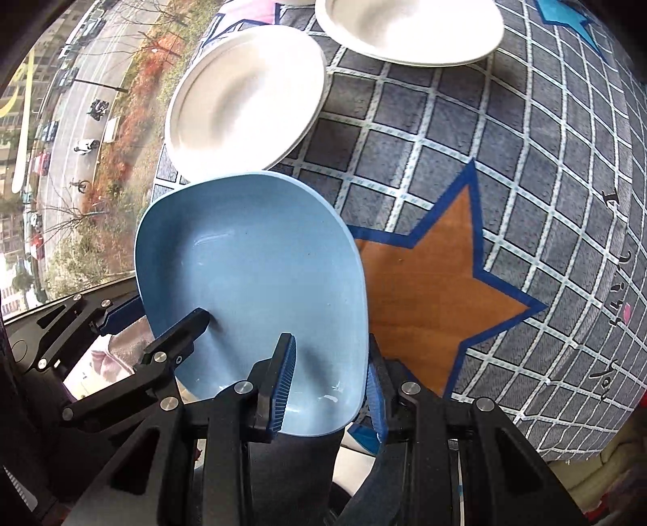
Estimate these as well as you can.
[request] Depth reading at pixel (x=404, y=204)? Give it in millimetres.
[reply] 177 mm
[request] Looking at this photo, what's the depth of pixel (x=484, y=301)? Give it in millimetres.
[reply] 174 mm
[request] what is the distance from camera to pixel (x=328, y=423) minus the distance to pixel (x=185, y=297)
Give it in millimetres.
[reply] -30 mm
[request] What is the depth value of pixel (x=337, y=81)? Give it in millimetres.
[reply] 161 mm
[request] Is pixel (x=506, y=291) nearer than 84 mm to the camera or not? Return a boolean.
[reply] False
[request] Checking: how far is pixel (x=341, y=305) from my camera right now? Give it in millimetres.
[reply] 117 mm
